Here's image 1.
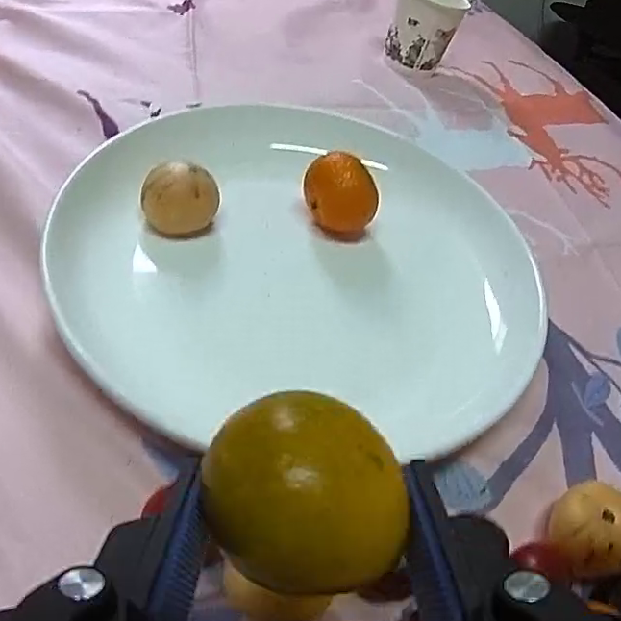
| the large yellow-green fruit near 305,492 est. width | 37 mm. |
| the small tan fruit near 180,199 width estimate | 41 mm. |
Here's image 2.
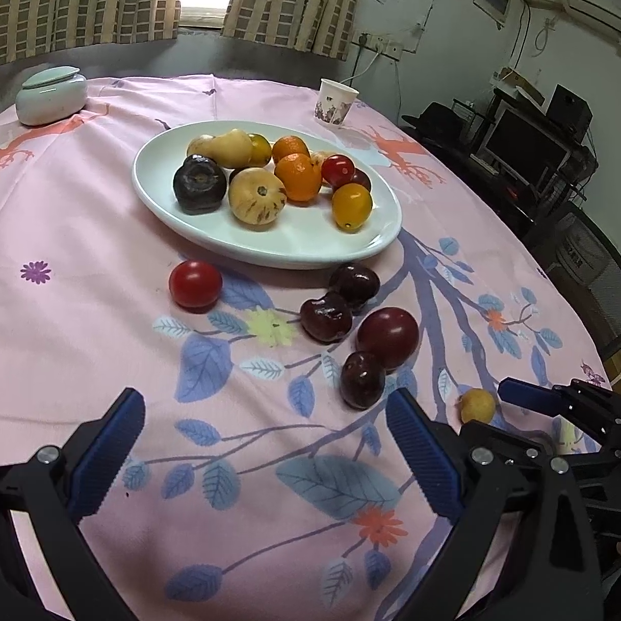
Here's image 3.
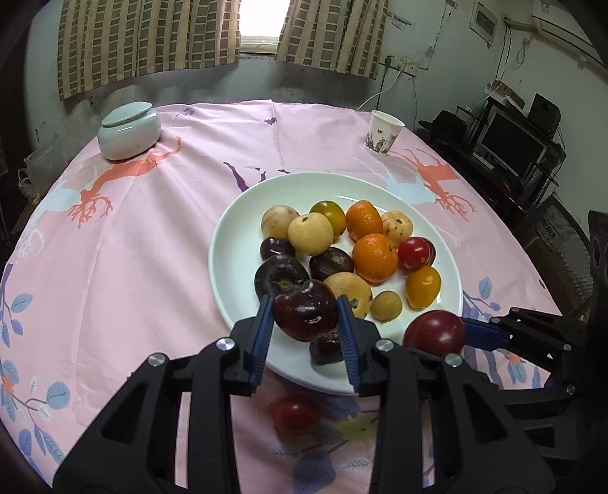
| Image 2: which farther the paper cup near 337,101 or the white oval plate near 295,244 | The paper cup. |
